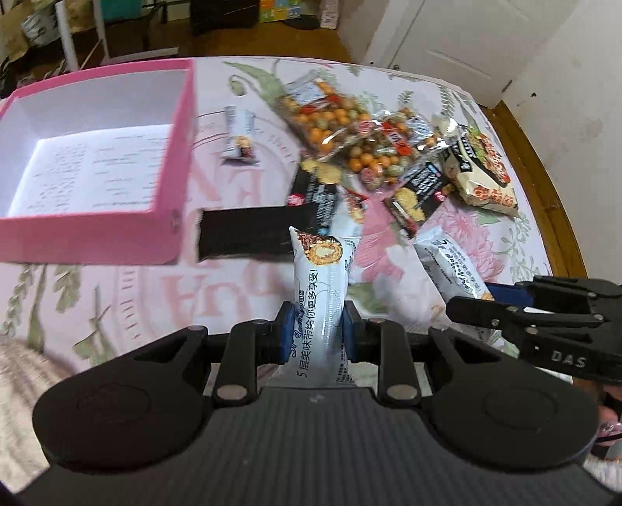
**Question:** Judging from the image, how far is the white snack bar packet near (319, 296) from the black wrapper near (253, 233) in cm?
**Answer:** 16.7 centimeters.

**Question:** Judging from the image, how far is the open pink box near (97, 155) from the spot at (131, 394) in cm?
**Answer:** 38.0 centimeters.

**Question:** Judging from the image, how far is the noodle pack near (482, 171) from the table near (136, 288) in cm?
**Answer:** 47.7 centimeters.

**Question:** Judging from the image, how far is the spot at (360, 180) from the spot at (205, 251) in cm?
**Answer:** 21.1 centimeters.

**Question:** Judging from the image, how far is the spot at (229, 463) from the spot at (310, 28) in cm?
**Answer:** 184.3 centimeters.

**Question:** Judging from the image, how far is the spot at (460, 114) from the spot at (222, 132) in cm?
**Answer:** 46.7 centimeters.

